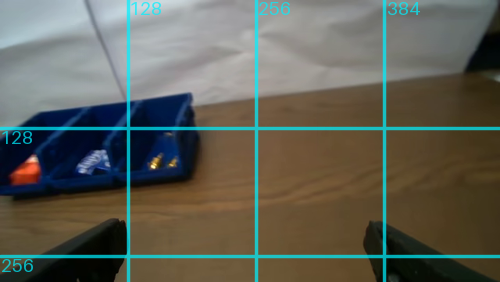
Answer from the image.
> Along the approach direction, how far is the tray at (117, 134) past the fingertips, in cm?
25.3 cm.
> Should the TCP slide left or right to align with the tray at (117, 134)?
Left.
